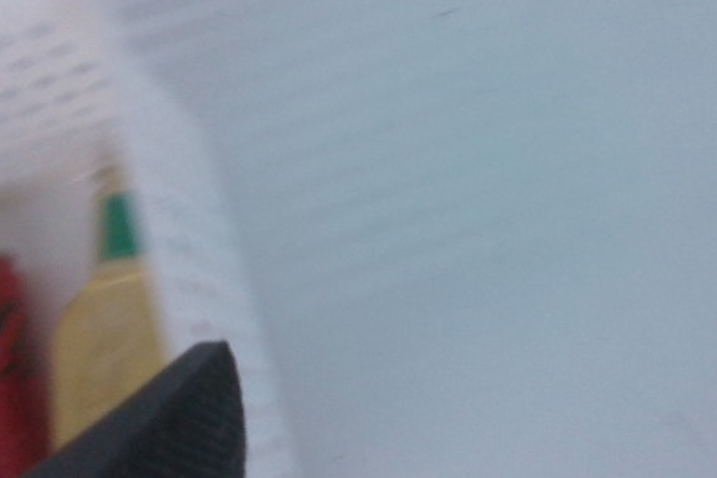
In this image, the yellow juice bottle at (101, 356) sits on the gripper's left.
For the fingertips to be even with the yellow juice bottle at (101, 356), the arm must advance 18.0 centimeters.
